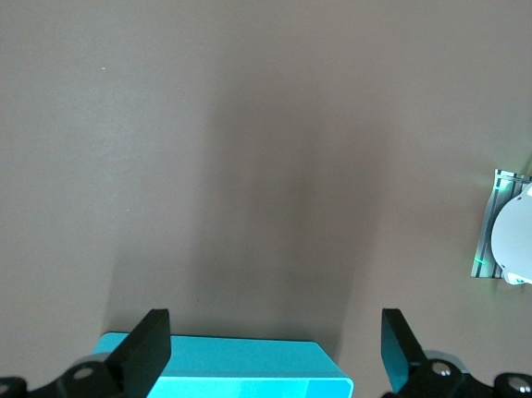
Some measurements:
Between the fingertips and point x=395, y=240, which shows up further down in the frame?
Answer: The fingertips.
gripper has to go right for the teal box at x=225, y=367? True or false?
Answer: False.
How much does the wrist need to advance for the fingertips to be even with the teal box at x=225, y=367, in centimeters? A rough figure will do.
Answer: About 25 centimeters.
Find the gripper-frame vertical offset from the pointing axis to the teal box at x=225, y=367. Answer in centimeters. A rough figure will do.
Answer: Down by 19 centimeters.
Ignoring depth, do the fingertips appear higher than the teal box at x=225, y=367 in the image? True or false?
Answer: True.
